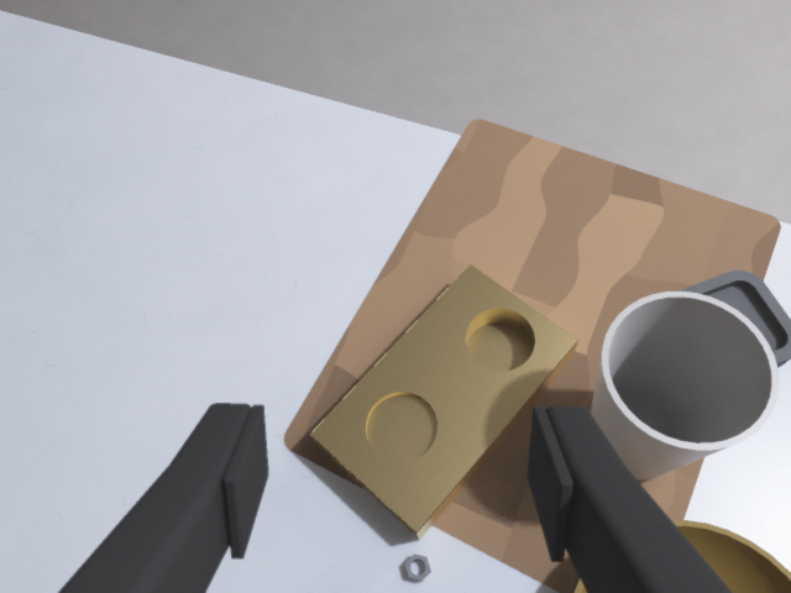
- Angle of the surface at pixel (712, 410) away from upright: 6°
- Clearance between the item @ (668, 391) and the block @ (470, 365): 3 cm
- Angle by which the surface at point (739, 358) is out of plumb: 6°
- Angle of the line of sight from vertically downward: 27°
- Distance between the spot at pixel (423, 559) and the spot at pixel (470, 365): 11 cm
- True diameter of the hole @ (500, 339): 4 cm
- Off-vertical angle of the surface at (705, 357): 6°
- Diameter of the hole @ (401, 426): 4 cm
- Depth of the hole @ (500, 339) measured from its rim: 2 cm
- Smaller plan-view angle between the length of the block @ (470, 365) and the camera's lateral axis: 48°
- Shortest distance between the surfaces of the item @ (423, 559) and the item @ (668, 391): 11 cm
